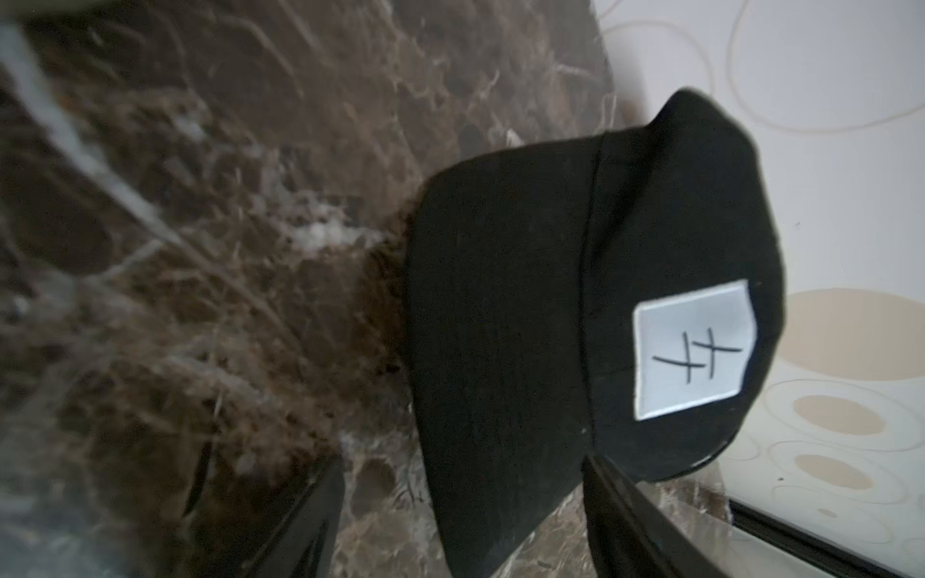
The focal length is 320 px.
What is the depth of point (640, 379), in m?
0.128
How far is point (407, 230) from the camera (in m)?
0.109
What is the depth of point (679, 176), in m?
0.131
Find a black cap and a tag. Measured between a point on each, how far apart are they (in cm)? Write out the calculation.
Black cap: at (583, 247), depth ~ 12.5 cm
Tag: at (695, 332), depth ~ 12.9 cm
Offset in the image plane ~ 5.6 cm
Depth offset = 12.9 - 12.5 = 0.4 cm
Distance = sqrt(offset in the image plane**2 + depth offset**2) = sqrt(5.6**2 + 0.4**2) = 5.6 cm
